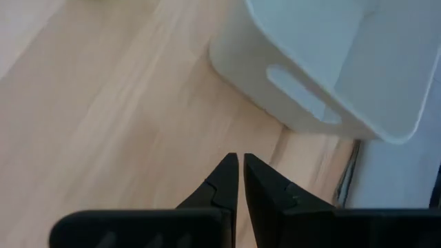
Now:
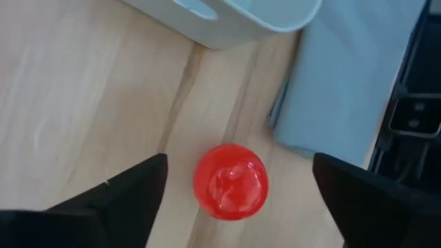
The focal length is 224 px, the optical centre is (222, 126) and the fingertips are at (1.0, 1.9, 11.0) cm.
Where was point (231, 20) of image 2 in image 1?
[350, 127]
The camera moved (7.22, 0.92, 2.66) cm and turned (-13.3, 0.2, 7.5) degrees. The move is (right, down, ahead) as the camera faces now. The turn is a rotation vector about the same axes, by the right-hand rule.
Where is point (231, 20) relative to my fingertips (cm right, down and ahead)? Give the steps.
Match in image 1: (350, 127)
Lens distortion: small
Corrected for the turn = (350, 127) rotated by (13.3, -0.2, -7.5) degrees = (349, 57)
Parallax in x = 349 - 231 = 118 px
Pixels from centre = 349 - 222 = 127 px
Depth = (focal length * move right - pixels from centre * move ahead) / parallax = (224 * 7.22 - 127 * 2.66) / 118 = (1617.28 - 337.82) / 118 = 1279.46 / 118 = 10.8 cm
Right of the camera = (x - centre x) * depth / focal length = (231 - 222) * 10.8 / 224 = 0.4 cm
Down from the camera = (y - centre y) * depth / focal length = (20 - 126) * 10.8 / 224 = -5.1 cm
Offset = (right, down, depth) - fingertips = (0.4, -5.1, 10.8) - (1.0, 1.9, 11.0) = (-0.6, -7.0, -0.2) cm
Between the fingers? no
